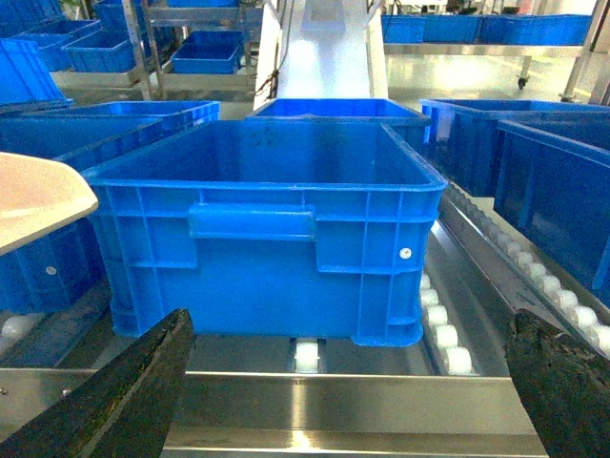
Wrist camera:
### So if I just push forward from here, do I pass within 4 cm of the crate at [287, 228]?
no

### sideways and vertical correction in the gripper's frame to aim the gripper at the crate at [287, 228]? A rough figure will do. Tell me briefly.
Shift 3 cm to the left and 8 cm down.

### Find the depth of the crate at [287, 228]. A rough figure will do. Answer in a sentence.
The z-distance from the camera to the crate at [287, 228] is 31 cm.

